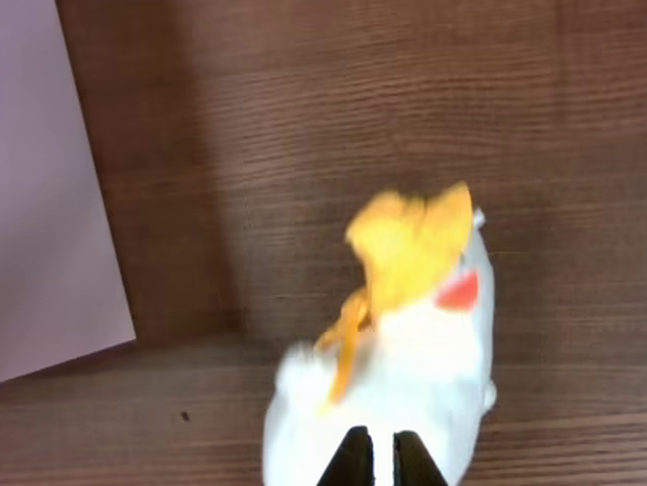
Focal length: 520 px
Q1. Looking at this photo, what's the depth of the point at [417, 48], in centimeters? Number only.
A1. 22.8

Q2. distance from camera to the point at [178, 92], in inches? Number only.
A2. 10.1

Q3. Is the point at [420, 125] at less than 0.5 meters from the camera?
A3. yes

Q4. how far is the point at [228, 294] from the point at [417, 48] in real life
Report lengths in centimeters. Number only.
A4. 14.1

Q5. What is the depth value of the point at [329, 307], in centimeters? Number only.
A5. 23.8

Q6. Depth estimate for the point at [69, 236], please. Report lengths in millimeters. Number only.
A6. 242

